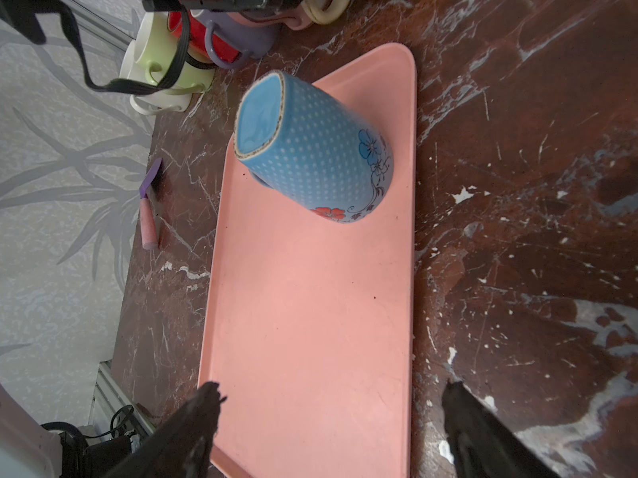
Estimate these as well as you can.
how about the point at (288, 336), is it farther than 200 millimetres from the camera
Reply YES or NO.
YES
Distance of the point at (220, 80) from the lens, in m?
0.46 metres
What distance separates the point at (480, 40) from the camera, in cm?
19 centimetres
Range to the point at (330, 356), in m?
0.23 metres
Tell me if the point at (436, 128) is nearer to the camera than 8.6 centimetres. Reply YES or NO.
NO
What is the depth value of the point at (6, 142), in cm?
56 centimetres
